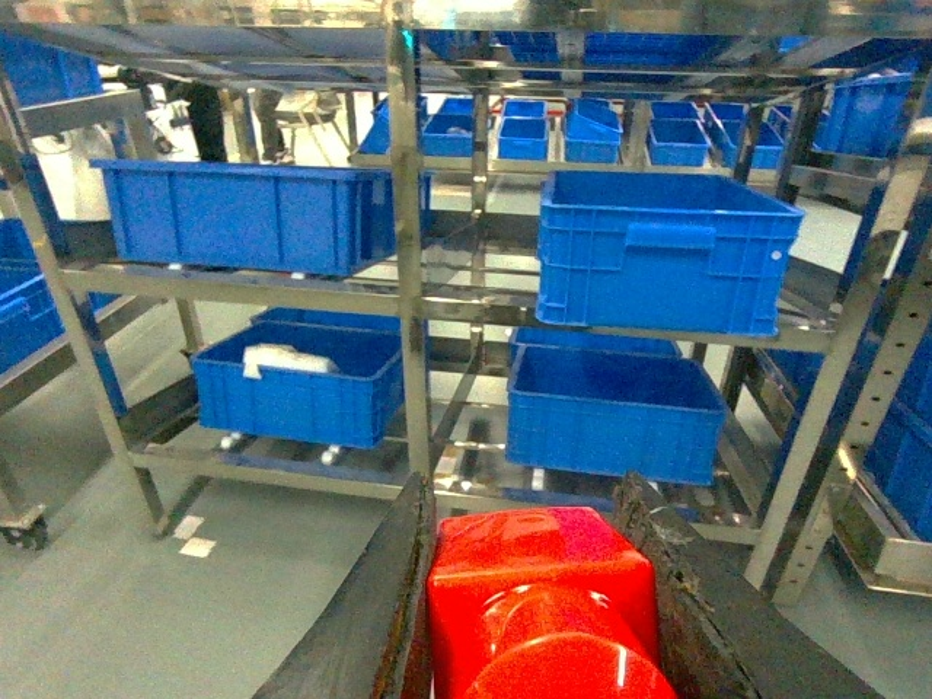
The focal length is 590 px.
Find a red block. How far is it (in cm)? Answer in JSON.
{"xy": [542, 600], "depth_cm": 7.4}
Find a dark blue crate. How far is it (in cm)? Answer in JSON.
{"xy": [344, 408], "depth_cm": 122.0}
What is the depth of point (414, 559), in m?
0.075
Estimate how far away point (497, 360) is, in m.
1.798
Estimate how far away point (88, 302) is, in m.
1.096
